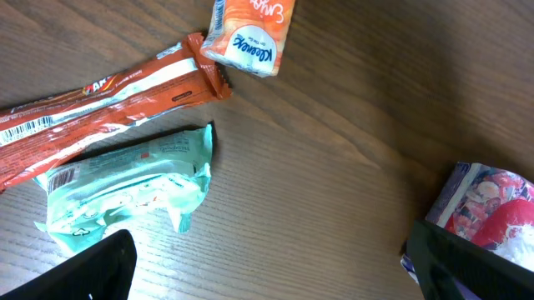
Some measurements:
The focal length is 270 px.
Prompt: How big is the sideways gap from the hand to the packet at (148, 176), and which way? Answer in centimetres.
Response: left by 7.1

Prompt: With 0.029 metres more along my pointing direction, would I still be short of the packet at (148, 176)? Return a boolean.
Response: True

